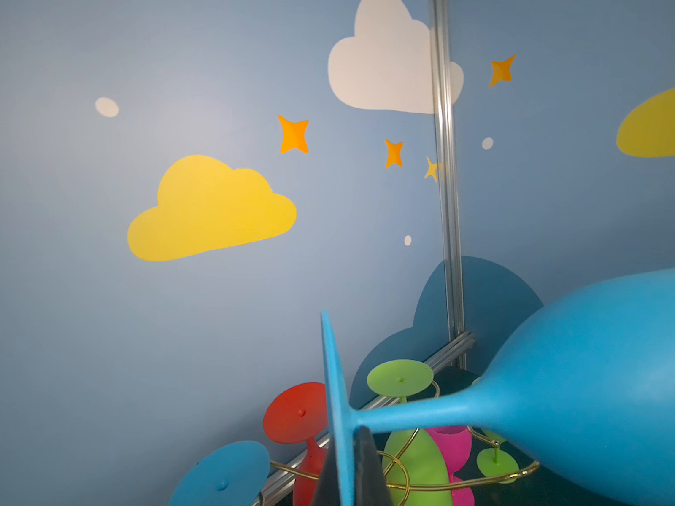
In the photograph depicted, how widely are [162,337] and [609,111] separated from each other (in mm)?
822

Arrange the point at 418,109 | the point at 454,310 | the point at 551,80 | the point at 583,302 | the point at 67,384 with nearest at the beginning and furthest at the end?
1. the point at 583,302
2. the point at 67,384
3. the point at 551,80
4. the point at 418,109
5. the point at 454,310

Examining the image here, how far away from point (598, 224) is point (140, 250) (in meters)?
0.798

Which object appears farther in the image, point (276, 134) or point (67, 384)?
point (276, 134)

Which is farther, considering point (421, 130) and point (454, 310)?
point (454, 310)

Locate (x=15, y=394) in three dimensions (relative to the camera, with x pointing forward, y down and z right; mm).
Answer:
(330, 152, -370)

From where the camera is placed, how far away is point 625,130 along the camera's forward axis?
1.629 feet

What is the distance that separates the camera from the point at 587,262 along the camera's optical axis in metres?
0.573

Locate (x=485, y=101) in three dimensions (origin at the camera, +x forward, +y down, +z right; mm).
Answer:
(665, -322, 341)

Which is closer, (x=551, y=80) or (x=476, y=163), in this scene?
(x=551, y=80)

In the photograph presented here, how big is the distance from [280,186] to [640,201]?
0.642 metres

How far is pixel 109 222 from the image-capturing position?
0.373 meters

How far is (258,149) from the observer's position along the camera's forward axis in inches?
18.74

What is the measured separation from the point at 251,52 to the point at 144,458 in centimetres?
58.7

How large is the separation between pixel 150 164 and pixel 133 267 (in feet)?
0.428

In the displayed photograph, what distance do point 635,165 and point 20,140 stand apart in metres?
0.881

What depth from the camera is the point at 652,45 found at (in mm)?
459

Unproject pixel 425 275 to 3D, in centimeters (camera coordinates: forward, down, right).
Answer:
(75.9, 6.2, 24.0)

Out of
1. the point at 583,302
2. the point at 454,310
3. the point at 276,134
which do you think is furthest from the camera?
the point at 454,310

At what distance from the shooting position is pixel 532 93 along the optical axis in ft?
1.945

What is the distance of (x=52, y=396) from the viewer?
13.72 inches

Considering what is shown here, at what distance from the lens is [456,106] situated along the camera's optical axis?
2.352 ft

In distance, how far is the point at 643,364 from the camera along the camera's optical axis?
0.228 ft
